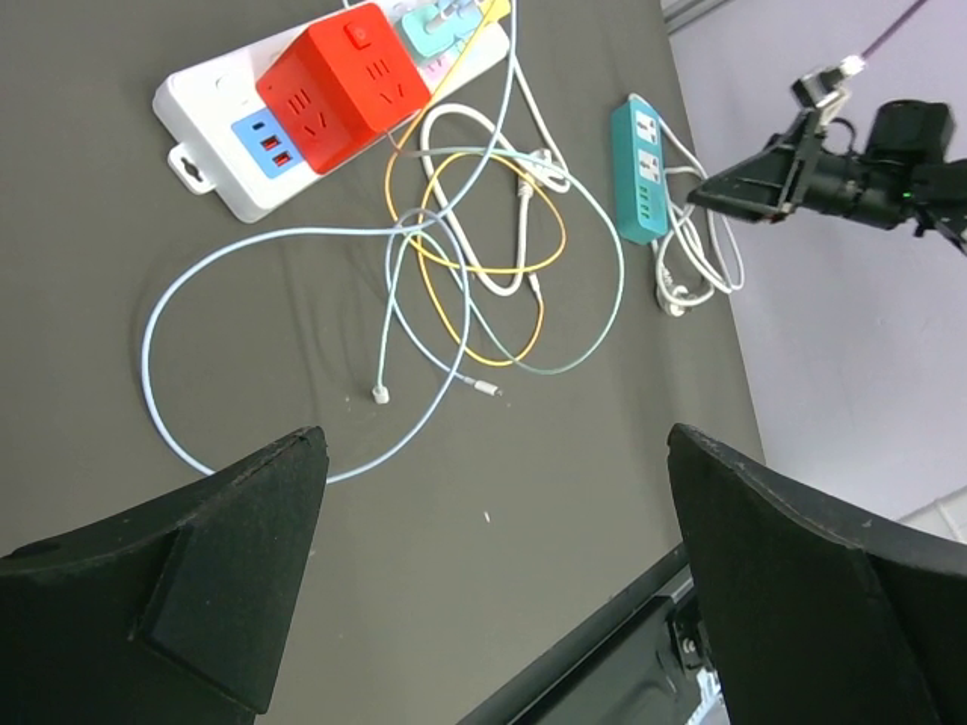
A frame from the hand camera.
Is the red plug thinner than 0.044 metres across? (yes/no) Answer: no
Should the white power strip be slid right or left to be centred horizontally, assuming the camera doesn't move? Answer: right
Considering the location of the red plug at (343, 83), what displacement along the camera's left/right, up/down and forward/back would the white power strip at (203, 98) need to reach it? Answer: right: 0.074 metres; up: 0.005 metres; back: 0.005 metres
